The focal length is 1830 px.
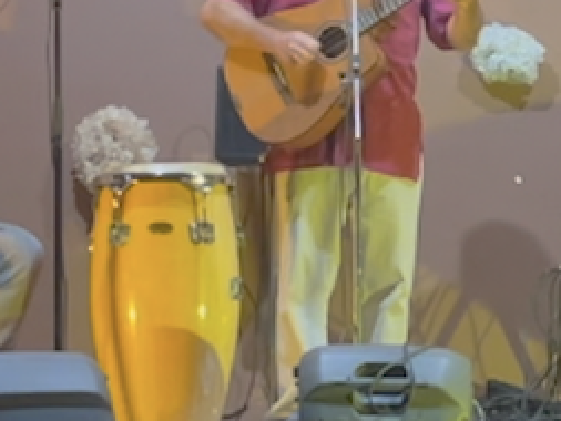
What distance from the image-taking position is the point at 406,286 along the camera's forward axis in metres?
4.80

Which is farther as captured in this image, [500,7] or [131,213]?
[500,7]

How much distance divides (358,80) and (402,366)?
988 mm

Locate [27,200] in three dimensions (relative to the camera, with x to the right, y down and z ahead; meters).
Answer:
(-0.75, -0.03, 5.48)

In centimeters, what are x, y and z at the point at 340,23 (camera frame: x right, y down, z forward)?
(16, -49, 475)

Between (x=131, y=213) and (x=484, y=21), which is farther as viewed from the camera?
(x=484, y=21)

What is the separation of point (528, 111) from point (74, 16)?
4.60 ft

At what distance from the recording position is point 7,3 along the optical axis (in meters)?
5.52

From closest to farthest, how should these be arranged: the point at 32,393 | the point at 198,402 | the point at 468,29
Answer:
the point at 32,393
the point at 198,402
the point at 468,29

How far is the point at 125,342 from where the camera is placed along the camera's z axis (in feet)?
12.9

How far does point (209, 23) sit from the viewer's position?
4.89m

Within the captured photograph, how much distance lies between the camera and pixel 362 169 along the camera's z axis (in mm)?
4803

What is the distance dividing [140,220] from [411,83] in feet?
4.00

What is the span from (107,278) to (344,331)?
54.3 inches

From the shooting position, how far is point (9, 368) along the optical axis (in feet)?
10.8

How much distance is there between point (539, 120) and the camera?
5484mm

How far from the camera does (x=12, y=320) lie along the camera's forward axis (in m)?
4.68

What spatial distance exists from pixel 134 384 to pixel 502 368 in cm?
182

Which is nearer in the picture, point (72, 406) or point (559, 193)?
point (72, 406)

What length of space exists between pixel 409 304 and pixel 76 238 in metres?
1.10

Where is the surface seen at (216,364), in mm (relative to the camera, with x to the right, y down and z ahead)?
(-137, 329, 3939)

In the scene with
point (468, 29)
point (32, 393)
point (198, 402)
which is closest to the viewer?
point (32, 393)

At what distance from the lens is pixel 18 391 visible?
3.23 meters
